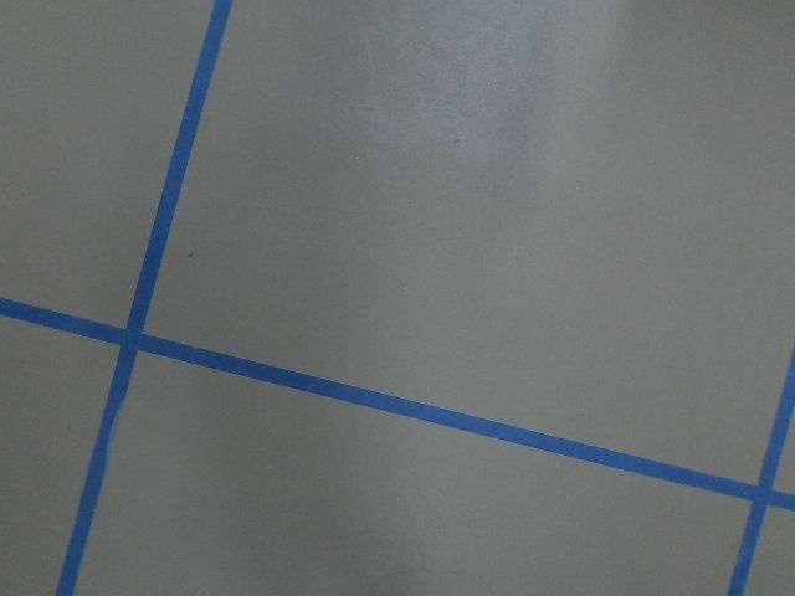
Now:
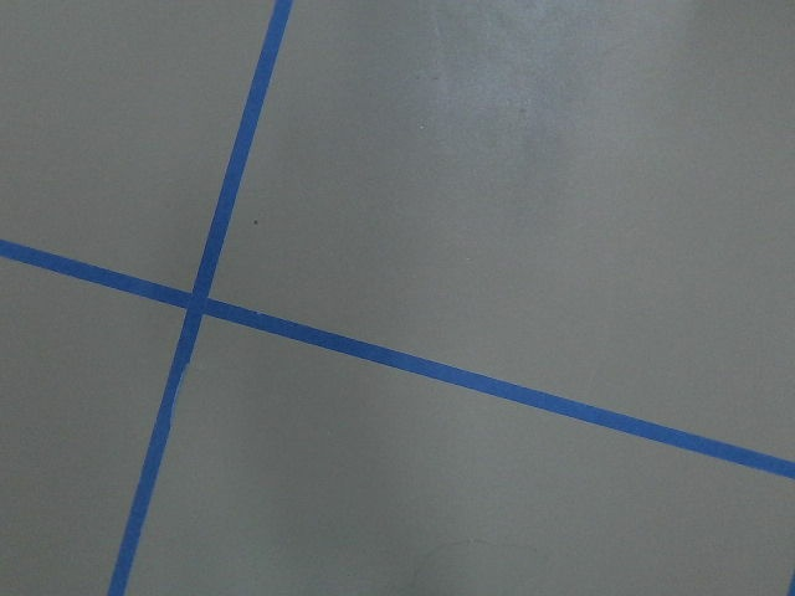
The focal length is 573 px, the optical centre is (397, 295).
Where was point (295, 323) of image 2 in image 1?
[233, 357]
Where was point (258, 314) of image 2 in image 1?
[195, 349]
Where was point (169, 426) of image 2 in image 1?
[105, 466]
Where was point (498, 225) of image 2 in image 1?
[436, 254]
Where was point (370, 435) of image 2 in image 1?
[312, 467]
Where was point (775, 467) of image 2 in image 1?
[709, 484]
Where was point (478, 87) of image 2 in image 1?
[413, 117]
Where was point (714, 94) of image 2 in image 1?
[643, 123]
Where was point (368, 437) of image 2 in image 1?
[310, 470]
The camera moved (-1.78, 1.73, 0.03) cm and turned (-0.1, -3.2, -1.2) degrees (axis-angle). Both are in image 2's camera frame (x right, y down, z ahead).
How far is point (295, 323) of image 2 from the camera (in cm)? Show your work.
Match in image 1: (233, 357)
Lens distortion: small
Corrected for the turn = (233, 357) rotated by (0.1, 3.2, 1.2) degrees = (266, 352)
Shift in x = 266 - 295 = -29 px
Pixels from centre = 266 - 397 = -131 px
Depth = (focal length * move right - pixels from centre * move ahead) / shift = (573 * (-1.78) - (-131) * 0.03) / (-29) = (-1019.94 - (-3.93)) / (-29) = -1016.01 / (-29) = 35.0 cm
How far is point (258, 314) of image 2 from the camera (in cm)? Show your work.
Match in image 1: (195, 349)
Lens distortion: small
Corrected for the turn = (195, 349) rotated by (0.1, 3.2, 1.2) degrees = (229, 343)
Shift in x = 229 - 258 = -29 px
Pixels from centre = 229 - 397 = -168 px
Depth = (focal length * move right - pixels from centre * move ahead) / shift = (573 * (-1.78) - (-168) * 0.03) / (-29) = (-1019.94 - (-5.04)) / (-29) = -1014.9 / (-29) = 35.0 cm
